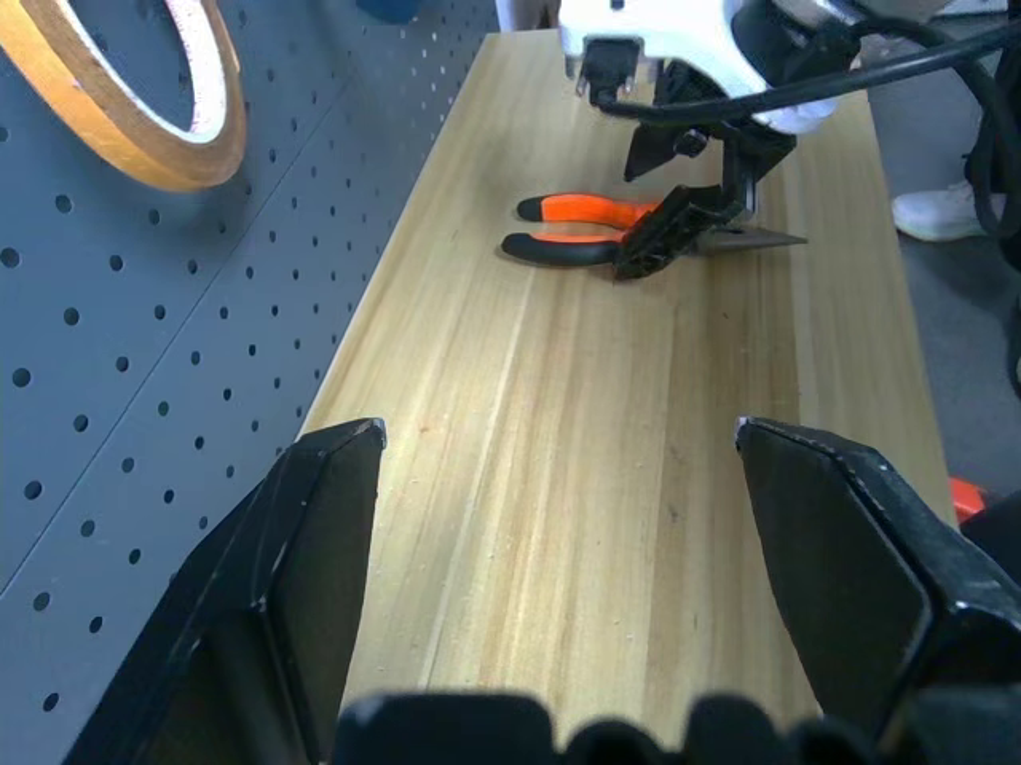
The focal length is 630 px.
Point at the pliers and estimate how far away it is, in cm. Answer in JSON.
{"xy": [686, 223], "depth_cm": 29.6}
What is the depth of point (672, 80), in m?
0.241
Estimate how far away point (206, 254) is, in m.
0.253
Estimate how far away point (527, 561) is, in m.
0.267
